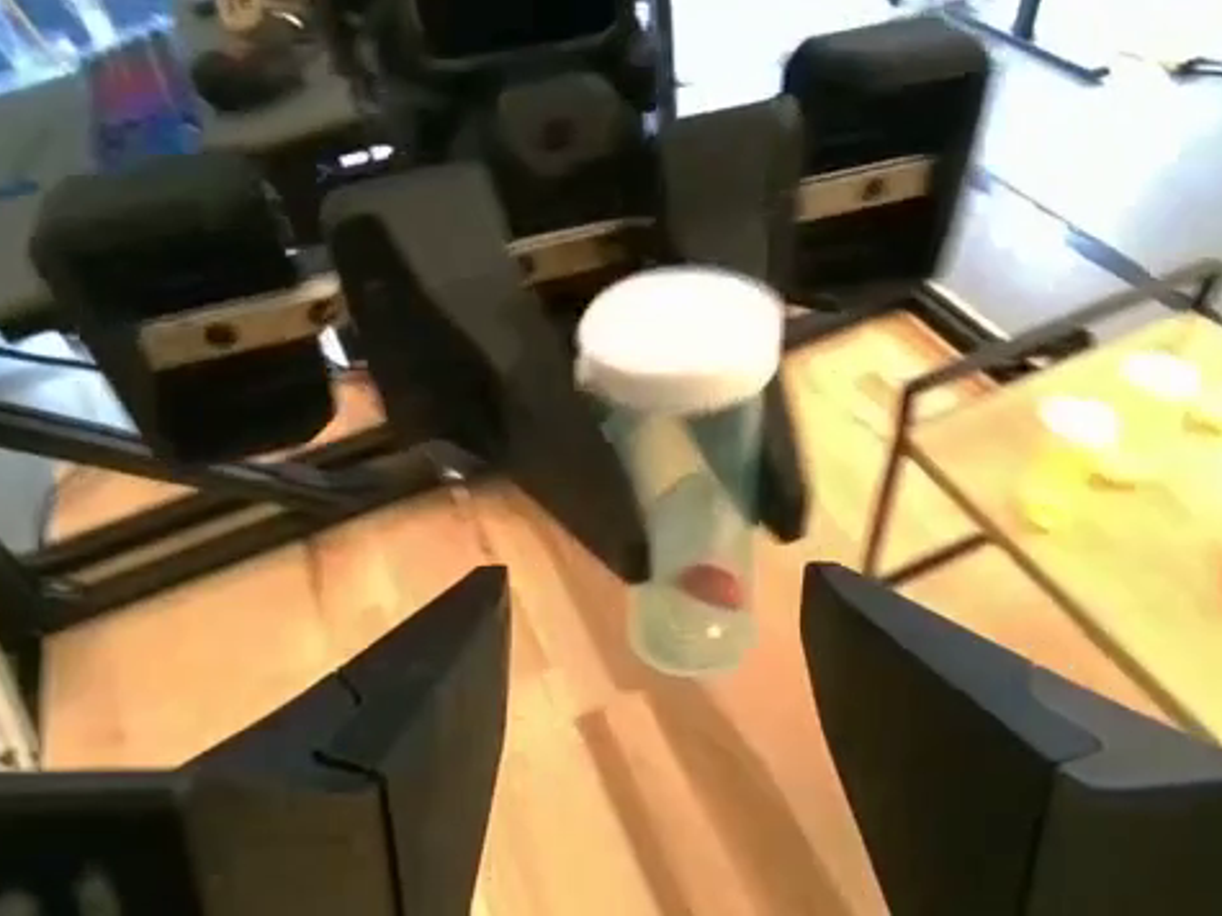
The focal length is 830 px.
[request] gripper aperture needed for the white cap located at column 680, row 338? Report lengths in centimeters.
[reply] 2.7
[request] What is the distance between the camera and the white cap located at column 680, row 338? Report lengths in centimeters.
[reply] 10.8
